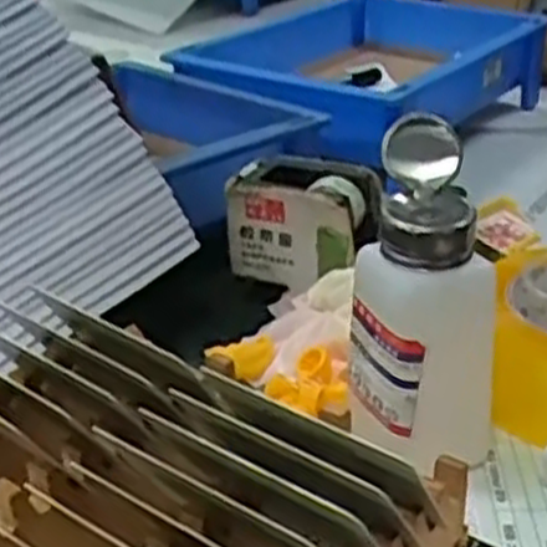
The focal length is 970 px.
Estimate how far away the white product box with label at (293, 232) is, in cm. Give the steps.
Opposite edges: (226, 224), (377, 224)
Actual span ~ 8.7 cm
Apparent span = 377 - 226 = 151 px
Distance = focal length * actual span / apparent span = 970 * 8.7 / 151 = 55.9 cm
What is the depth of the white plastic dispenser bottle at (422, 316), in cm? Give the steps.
Opposite edges: (422, 113), (422, 474)
Actual span ~ 15.6 cm
Apparent span = 474 - 113 = 361 px
Distance = focal length * actual span / apparent span = 970 * 15.6 / 361 = 41.9 cm
